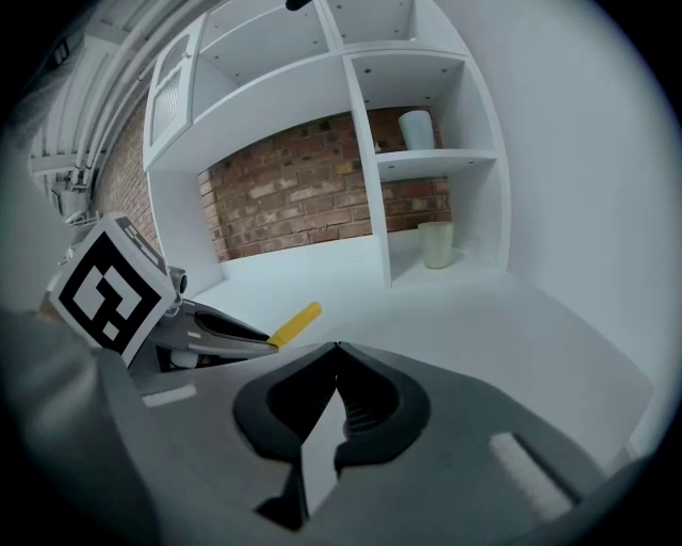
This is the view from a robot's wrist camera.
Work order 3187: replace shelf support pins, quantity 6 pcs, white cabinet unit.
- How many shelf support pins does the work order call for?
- 6 pcs
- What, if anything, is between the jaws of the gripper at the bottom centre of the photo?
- A thin, flat white piece appears between the jaws.
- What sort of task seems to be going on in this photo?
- Handling objects with grippers at a shelving unit
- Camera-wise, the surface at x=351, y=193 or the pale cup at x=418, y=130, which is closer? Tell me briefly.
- The pale cup at x=418, y=130, it seems.
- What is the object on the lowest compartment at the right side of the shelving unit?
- It is a pale greenish cup or mug.
